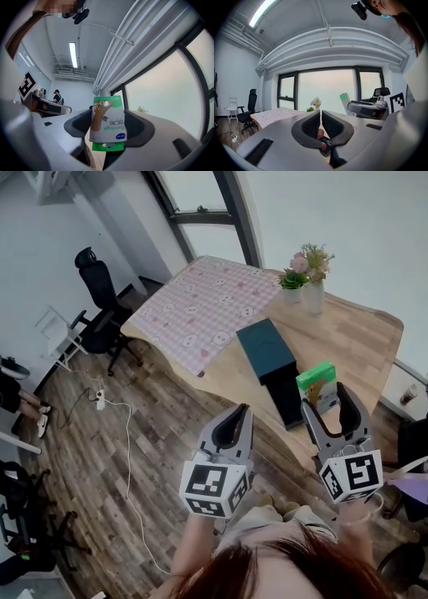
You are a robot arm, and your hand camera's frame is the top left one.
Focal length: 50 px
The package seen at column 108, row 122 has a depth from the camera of 0.08 meters.
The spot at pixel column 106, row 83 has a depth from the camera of 2.14 meters.
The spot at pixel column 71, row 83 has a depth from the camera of 2.83 meters.
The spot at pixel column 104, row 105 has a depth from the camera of 0.10 meters.
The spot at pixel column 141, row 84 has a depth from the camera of 1.08 meters.
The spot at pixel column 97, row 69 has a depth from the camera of 3.01 meters.
